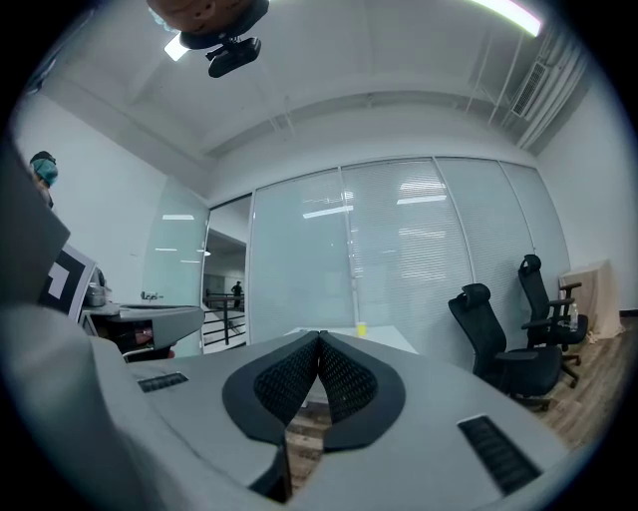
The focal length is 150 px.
Question: Can you tell how far the yellow cup at (360, 328) is from the camera?
Answer: 90.8 cm

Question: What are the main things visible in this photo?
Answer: Office chairs, tables, a yellow cup, glass partitions, gripper fingers

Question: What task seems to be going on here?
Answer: The gripper appears to be held over a table in an office, but no clear task is under way.

Question: Tell me the distance from the camera to point (445, 291).
Answer: 102.5 cm

Question: Is point (203, 144) more than 99 cm from where the picture was taken? True or false?
Answer: True

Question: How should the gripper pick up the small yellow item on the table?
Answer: Grip its sides gently and keep it upright

Question: whats closer to the camera point (347, 349) or point (330, 300)
Answer: Point (347, 349)

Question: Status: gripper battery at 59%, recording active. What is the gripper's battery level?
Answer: 59%

